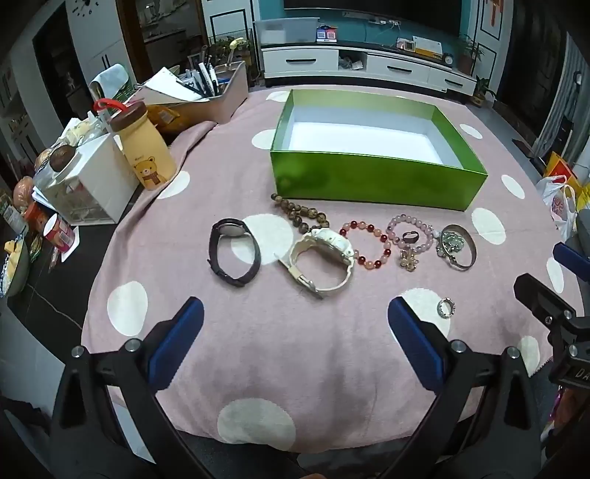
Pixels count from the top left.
sensor-to-point at (415, 100) distance = 0.486 meters
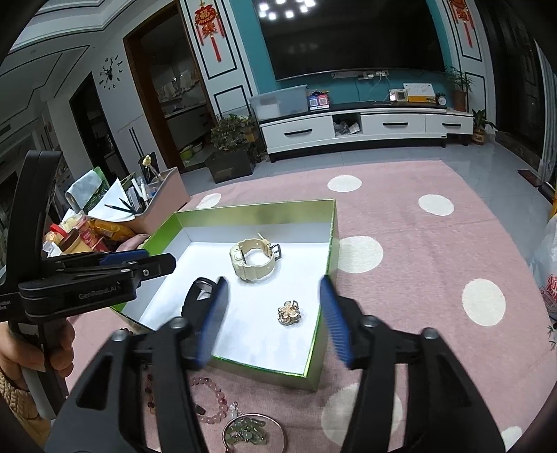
sensor-to-point at (214, 67) distance = 1.597 meters
